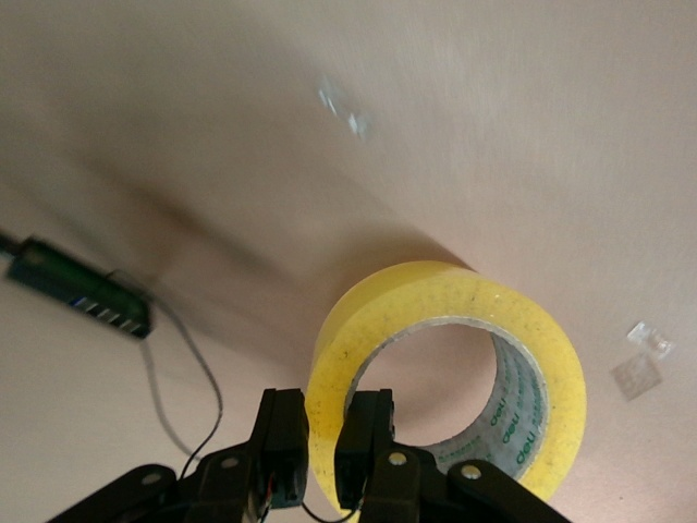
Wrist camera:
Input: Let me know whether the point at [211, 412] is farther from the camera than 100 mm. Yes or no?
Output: Yes
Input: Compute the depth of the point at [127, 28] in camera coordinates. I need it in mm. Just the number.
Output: 163
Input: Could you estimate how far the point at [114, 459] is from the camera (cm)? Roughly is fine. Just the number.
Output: 25
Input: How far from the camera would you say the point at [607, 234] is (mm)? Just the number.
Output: 211
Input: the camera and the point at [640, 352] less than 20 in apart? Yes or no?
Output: Yes
